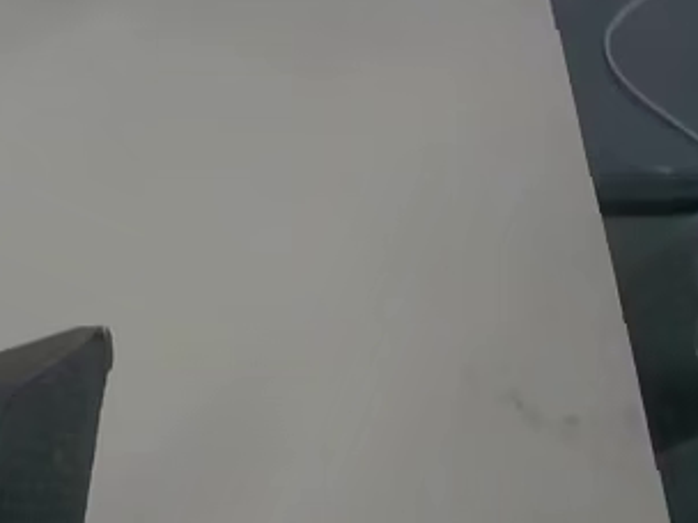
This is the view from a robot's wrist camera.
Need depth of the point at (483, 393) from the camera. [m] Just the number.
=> 0.247
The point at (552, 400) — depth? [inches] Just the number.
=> 9.7
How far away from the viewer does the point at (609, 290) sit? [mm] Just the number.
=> 276
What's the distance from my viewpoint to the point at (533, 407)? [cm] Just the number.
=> 24.6
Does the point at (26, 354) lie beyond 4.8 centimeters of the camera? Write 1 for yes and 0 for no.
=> 1
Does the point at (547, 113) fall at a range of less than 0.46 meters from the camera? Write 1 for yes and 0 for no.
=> 1
